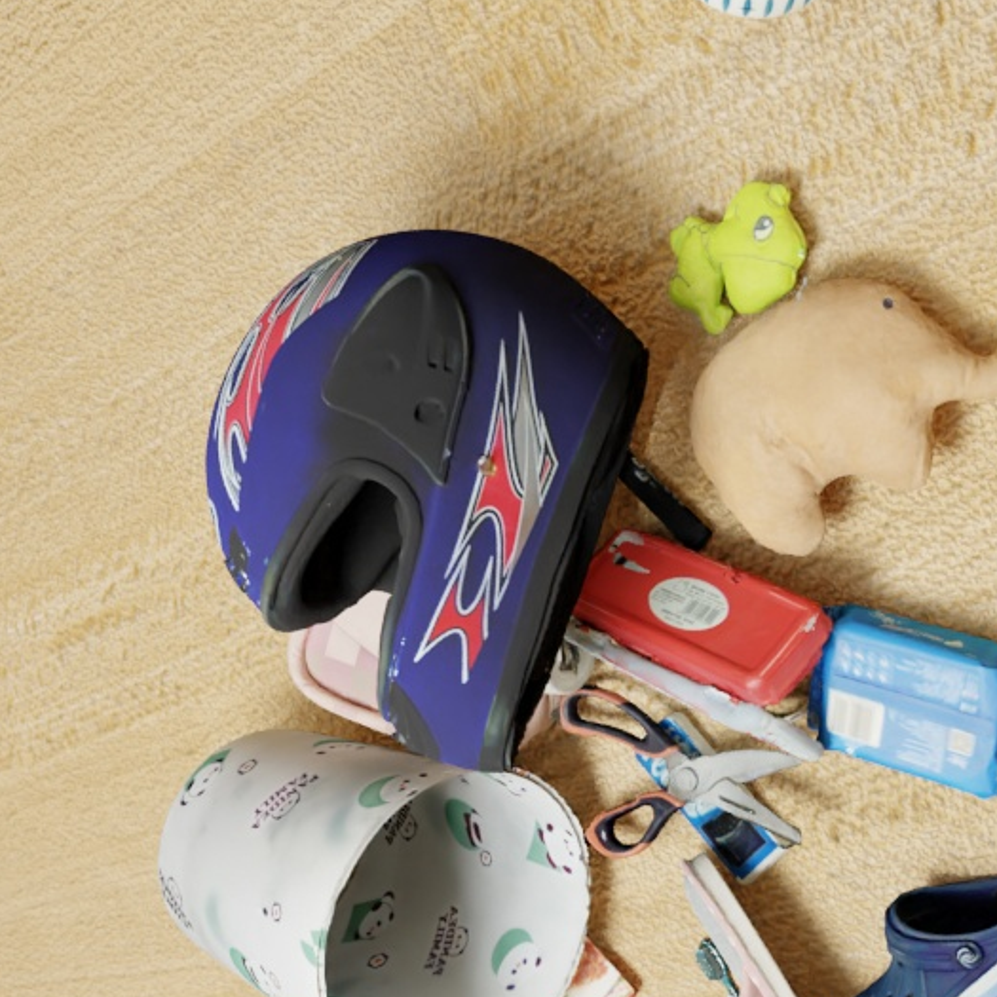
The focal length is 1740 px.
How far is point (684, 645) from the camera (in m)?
1.085
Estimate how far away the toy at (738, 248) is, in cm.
107.3
